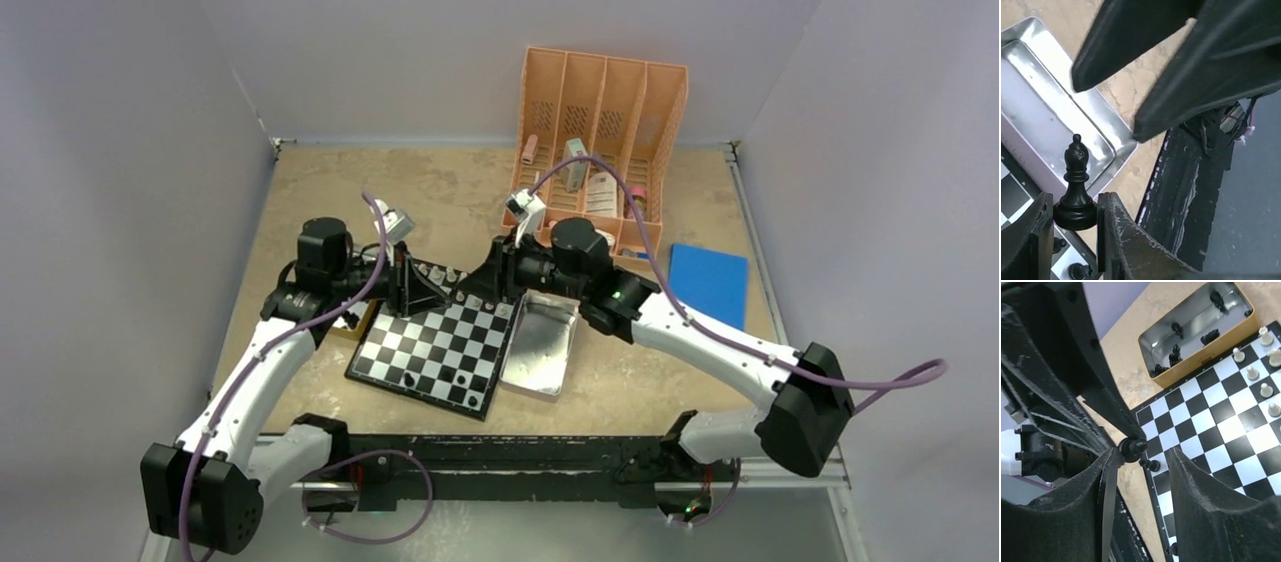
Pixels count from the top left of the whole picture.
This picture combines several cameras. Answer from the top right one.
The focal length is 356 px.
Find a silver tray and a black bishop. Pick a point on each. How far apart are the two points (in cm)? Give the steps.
Silver tray: at (1018, 97), depth ≈ 40.0 cm
Black bishop: at (1075, 179), depth ≈ 14.1 cm
Difference across the image ≈ 10.5 cm
Depth difference = 40.0 − 14.1 = 25.9 cm
Straight-line distance = √(difference across the image² + depth difference²) = √(10.5² + 25.9²) = 27.9 cm
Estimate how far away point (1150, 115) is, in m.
0.121
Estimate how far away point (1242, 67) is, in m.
0.142
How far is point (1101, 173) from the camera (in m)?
0.425
